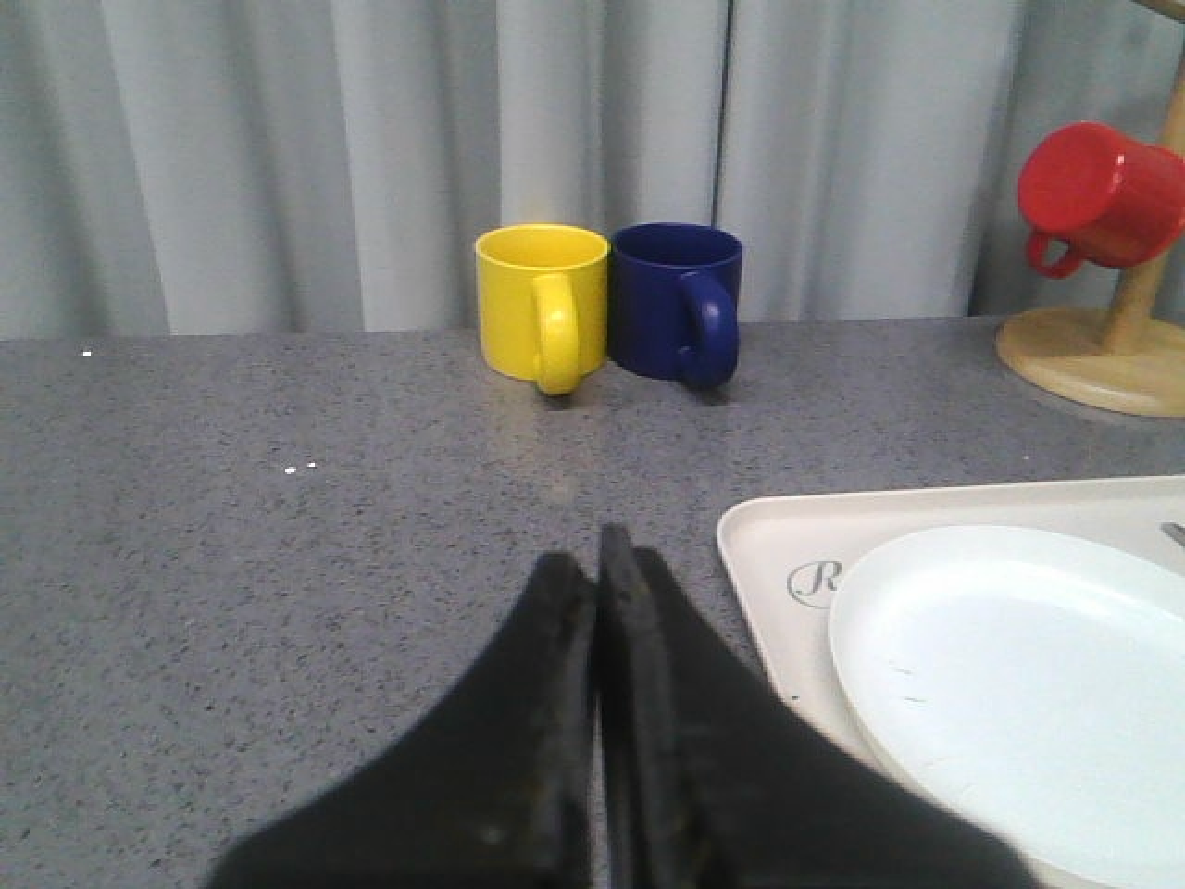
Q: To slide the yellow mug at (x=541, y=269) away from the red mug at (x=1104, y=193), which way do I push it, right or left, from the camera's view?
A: left
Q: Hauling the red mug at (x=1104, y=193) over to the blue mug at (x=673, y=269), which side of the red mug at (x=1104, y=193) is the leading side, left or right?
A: left
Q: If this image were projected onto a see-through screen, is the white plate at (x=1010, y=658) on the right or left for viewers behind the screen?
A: left
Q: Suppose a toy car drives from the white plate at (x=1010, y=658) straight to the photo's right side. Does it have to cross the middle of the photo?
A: no
